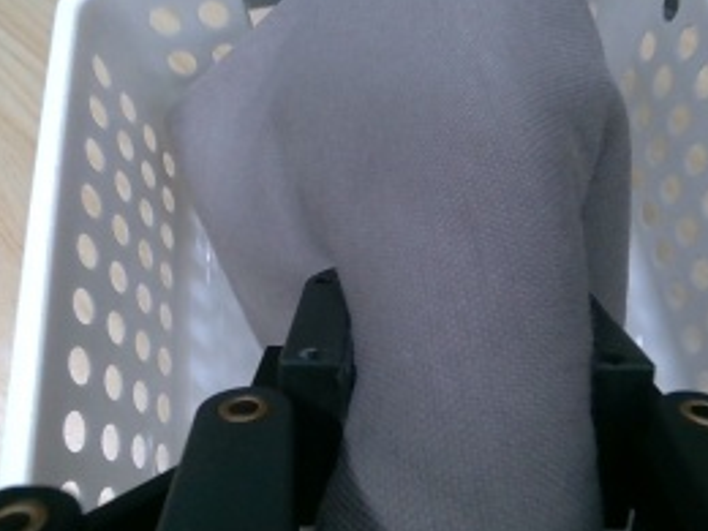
[INFO] depth reading for the grey woven cloth at (458, 216): 2.9in.
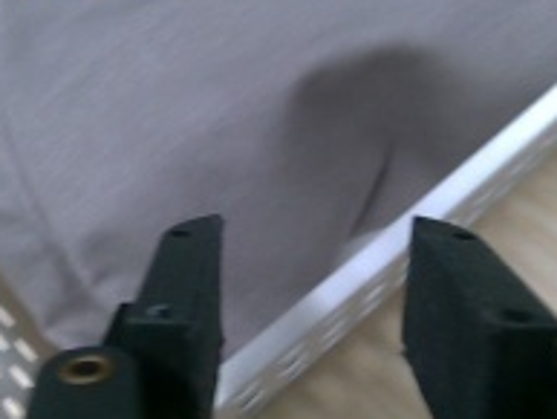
[INFO] depth reading for point (111, 374): 2.6in.
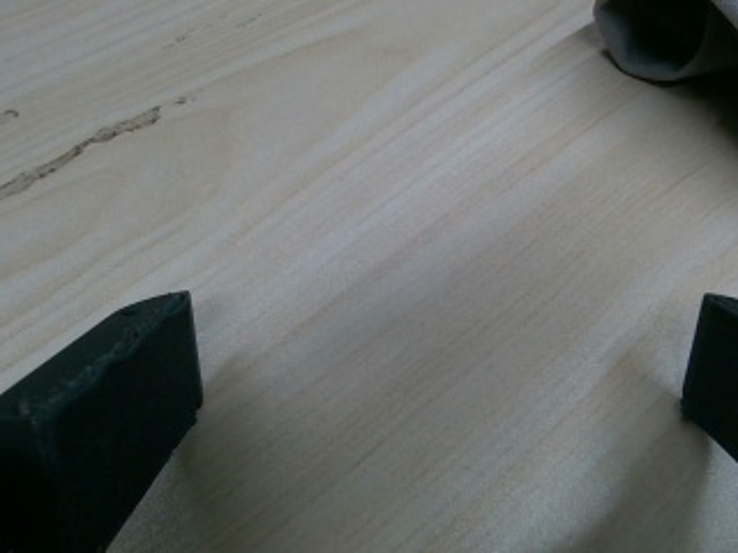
[INFO] depth reading for point (460, 116): 5.2in.
